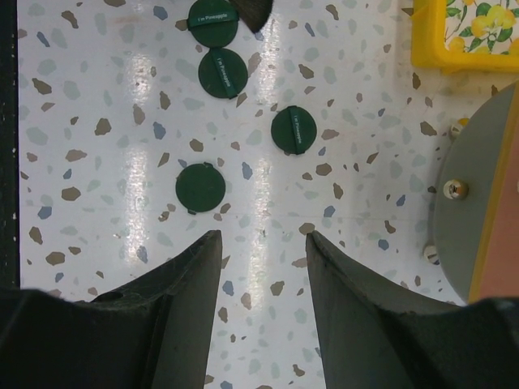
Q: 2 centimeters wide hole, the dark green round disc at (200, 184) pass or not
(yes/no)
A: no
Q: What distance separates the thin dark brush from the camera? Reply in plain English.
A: The thin dark brush sits about 33.5 centimeters away.
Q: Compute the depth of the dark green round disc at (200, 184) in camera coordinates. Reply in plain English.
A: Around 34.5 centimeters.
